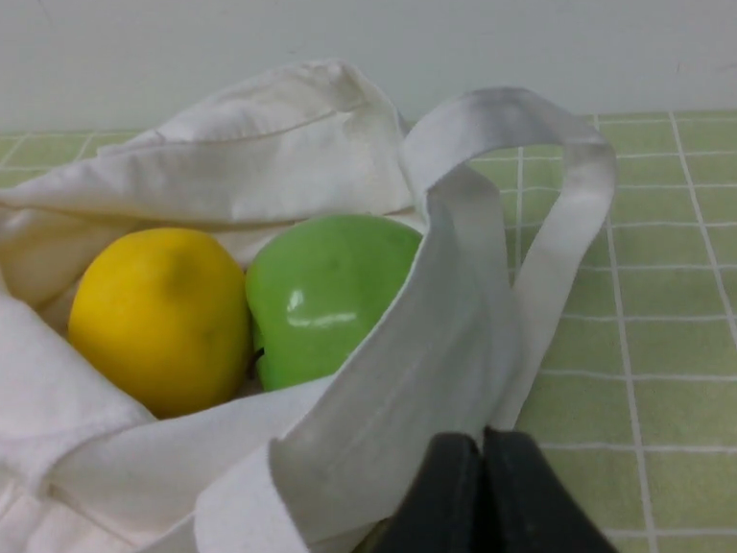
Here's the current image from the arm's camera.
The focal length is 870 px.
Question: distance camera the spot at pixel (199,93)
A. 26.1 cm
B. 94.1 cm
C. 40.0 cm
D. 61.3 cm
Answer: D

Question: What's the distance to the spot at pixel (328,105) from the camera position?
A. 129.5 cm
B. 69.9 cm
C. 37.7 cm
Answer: C

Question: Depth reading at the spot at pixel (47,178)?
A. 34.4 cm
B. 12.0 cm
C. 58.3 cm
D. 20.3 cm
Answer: A

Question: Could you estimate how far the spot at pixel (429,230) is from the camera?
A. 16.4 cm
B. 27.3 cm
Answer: B

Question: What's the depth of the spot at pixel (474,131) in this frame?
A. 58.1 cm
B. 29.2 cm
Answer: B

